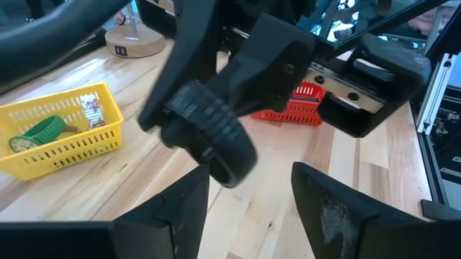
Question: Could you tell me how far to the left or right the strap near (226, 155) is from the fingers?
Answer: Left: 1.2 centimeters

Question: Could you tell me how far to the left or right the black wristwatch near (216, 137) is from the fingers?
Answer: Left: 1.7 centimeters

